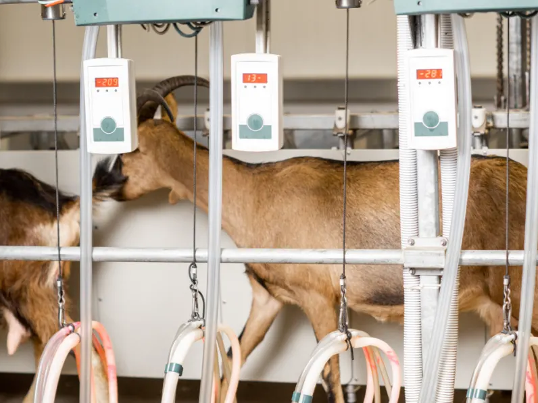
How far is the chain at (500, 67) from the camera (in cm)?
839.2
